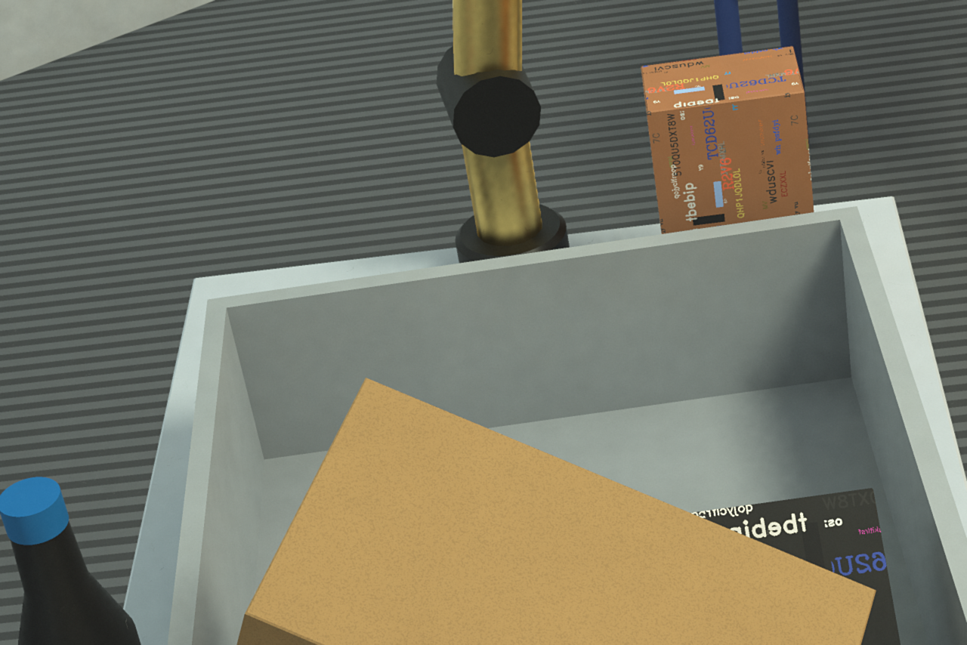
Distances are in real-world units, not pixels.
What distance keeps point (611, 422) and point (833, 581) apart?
401mm

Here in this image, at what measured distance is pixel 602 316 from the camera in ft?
4.727

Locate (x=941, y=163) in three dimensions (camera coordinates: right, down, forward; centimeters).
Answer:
(62.3, -21.6, 318.6)

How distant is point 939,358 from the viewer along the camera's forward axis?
2.818 meters

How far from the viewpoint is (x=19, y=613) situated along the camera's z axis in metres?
2.671

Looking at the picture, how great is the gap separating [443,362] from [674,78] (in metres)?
0.232

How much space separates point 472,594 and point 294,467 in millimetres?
462

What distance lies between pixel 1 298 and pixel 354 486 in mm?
2282

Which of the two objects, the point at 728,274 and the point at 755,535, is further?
the point at 728,274

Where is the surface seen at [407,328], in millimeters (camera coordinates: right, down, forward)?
(-47, 3, 1440)

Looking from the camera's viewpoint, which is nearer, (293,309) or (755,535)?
(755,535)

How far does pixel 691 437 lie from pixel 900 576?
18.5cm

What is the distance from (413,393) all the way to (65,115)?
2332 mm

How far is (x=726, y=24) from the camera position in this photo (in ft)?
9.063

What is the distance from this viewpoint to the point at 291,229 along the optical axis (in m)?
3.293

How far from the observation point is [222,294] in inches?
65.75

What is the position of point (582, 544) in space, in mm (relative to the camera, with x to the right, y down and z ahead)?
(45, 101, 1064)

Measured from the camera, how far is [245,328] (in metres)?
1.436

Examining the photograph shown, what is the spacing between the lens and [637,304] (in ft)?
4.714

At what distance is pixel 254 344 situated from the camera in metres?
1.443
